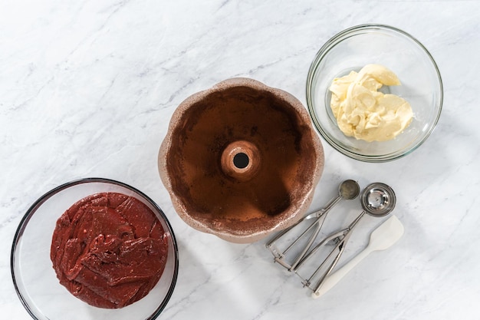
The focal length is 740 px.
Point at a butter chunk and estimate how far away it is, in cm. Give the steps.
Pixel: (369, 105)
Endpoints: (335, 78), (402, 130)
Size in pixels = √((402 − 335)² + (130 − 78)²) = 85 px
True size ≈ 13.1 cm
Distance from the camera = focal length × true size ÷ size in pixels = 740 × 13.1 ÷ 85 = 114.0 cm
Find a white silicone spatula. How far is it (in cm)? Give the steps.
Pixel: (373, 245)
Endpoints: (313, 297), (401, 222)
Size in pixels = √((401 − 313)² + (297 − 222)²) = 116 px
True size ≈ 18.6 cm
Distance from the camera = focal length × true size ÷ size in pixels = 740 × 18.6 ÷ 116 = 118.7 cm
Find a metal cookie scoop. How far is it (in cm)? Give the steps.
Pixel: (371, 206)
Endpoints: (303, 284), (389, 186)
Size in pixels = √((389 − 303)² + (284 − 186)²) = 130 px
True size ≈ 20.8 cm
Distance from the camera = focal length × true size ÷ size in pixels = 740 × 20.8 ÷ 130 = 118.4 cm
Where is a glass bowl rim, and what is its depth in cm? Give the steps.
Pixel: (311, 106)
Endpoints: (340, 32), (396, 158)
Size in pixels = √((396 − 340)² + (158 − 32)²) = 138 px
True size ≈ 21.3 cm
Distance from the camera = focal length × true size ÷ size in pixels = 740 × 21.3 ÷ 138 = 114.2 cm
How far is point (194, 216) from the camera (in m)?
1.042
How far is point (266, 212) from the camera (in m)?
1.080
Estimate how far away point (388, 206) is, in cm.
118.0
